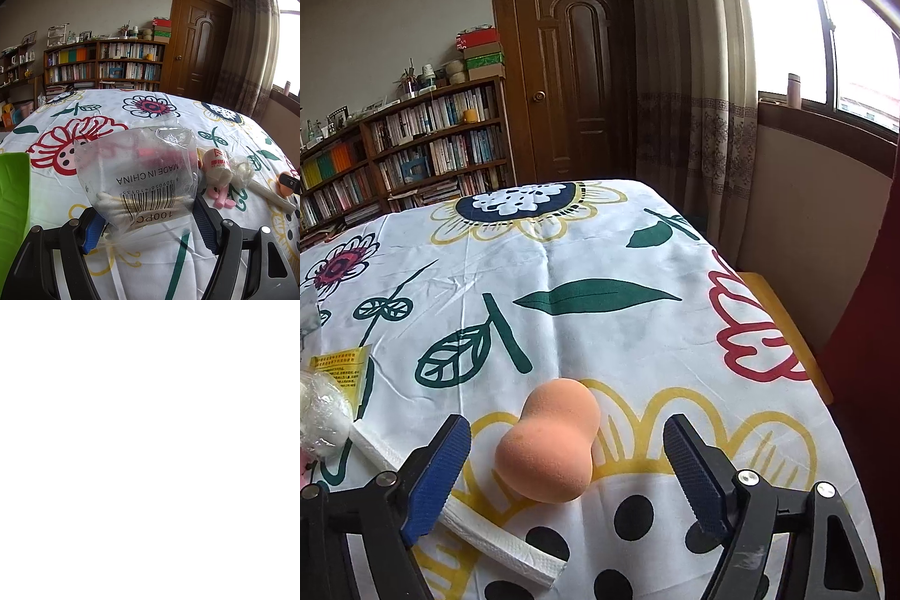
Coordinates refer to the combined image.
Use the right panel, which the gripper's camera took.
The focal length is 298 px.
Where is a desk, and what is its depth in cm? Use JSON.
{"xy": [567, 268], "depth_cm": 22.8}
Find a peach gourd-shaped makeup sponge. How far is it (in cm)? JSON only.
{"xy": [550, 446], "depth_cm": 9.7}
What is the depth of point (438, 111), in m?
1.154
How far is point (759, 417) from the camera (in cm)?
13.0
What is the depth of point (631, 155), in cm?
162.7
